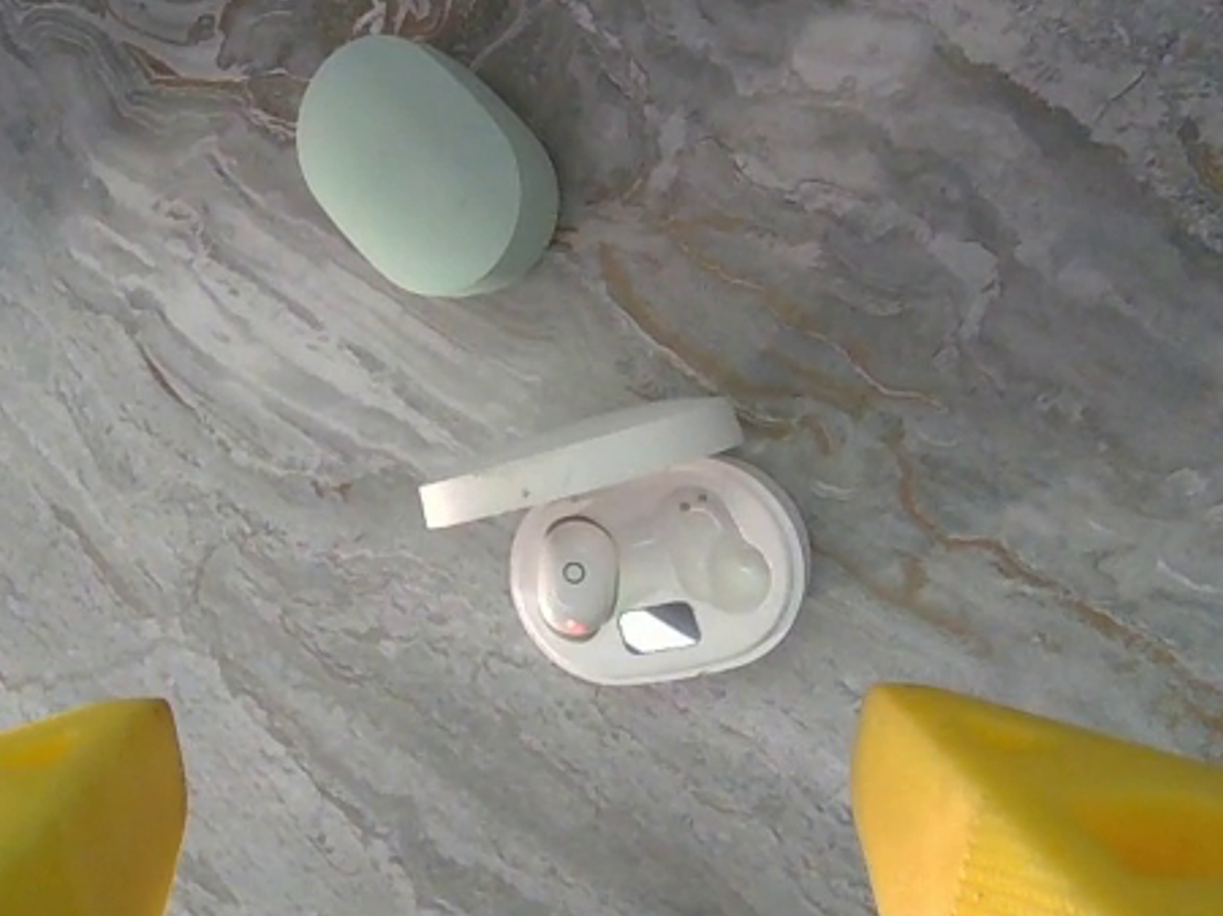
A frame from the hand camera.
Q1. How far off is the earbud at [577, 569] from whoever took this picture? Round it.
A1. About 8 in

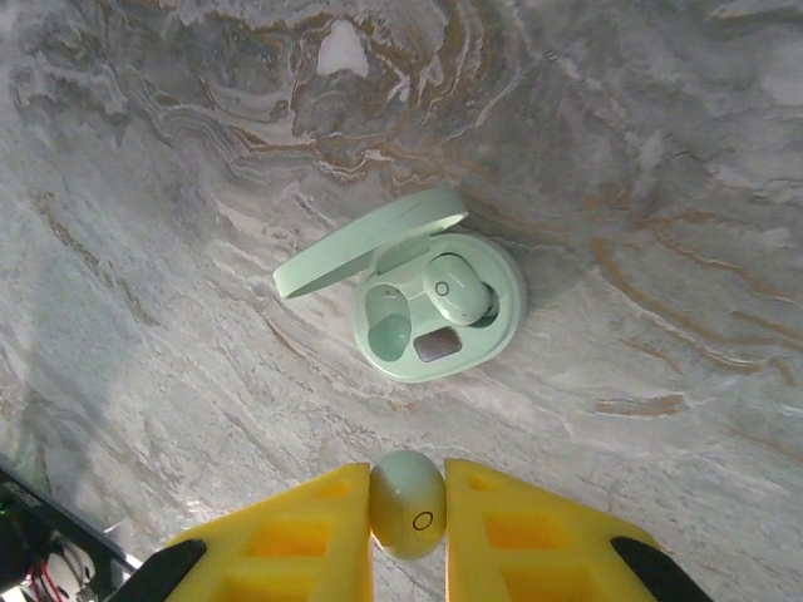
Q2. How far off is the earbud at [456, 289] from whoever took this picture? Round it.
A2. About 6 in

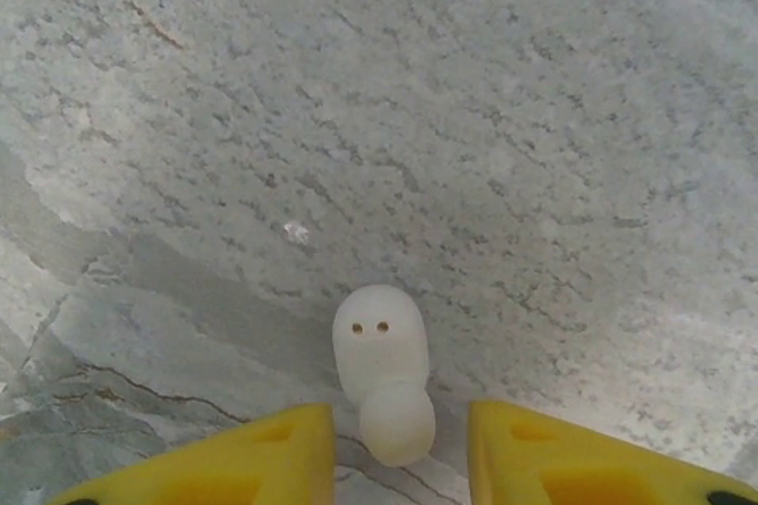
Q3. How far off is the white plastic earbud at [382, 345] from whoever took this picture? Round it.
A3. About 4 in

